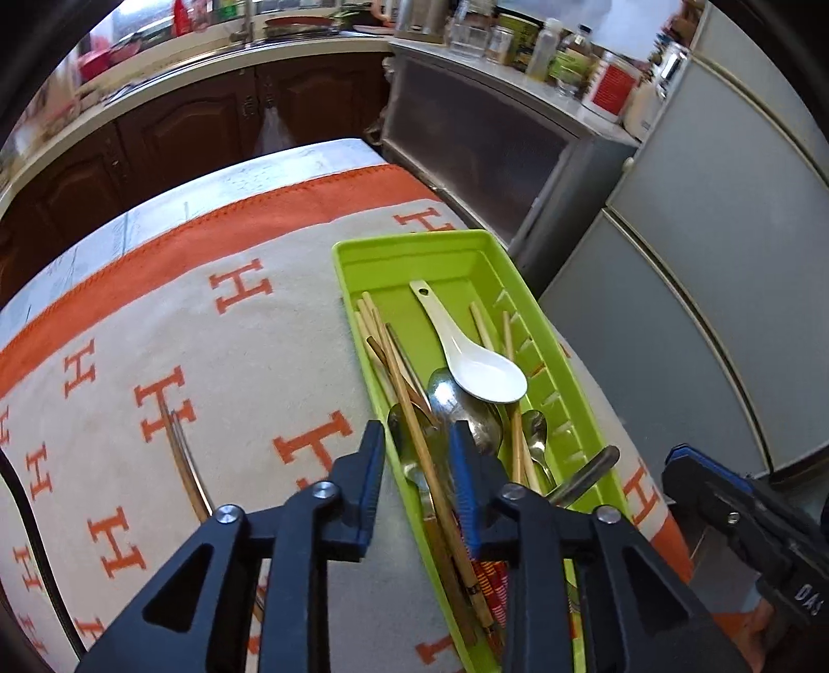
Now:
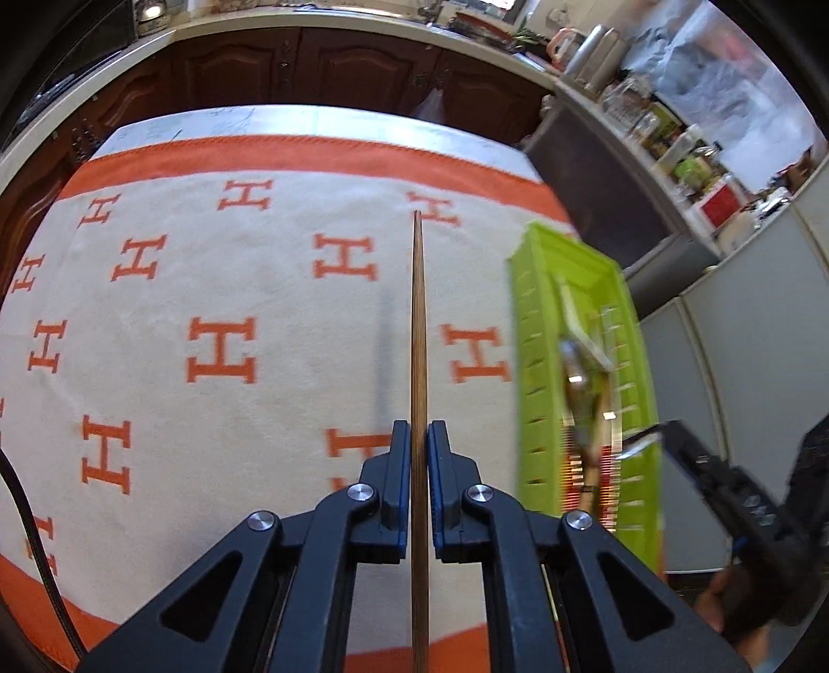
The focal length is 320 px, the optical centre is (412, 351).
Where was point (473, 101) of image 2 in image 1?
[313, 101]
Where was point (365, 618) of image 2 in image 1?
out of view
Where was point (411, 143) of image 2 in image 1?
[217, 203]
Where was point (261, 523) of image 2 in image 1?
on the gripper
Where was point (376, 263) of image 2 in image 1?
[190, 396]
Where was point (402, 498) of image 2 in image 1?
on the gripper
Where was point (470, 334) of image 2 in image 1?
[310, 436]
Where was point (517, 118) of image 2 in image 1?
[367, 95]
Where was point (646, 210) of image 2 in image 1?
[530, 129]
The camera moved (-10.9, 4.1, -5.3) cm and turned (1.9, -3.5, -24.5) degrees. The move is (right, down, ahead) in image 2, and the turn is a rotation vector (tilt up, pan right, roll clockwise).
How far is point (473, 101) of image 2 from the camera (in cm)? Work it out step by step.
Same point in image 1: (313, 101)
Lens distortion: too large to triangulate
Depth by eye ≈ 70.4 cm
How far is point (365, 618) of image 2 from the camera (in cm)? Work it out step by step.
Same point in image 1: out of view, so can't triangulate
Depth by eye ≈ 13.2 cm
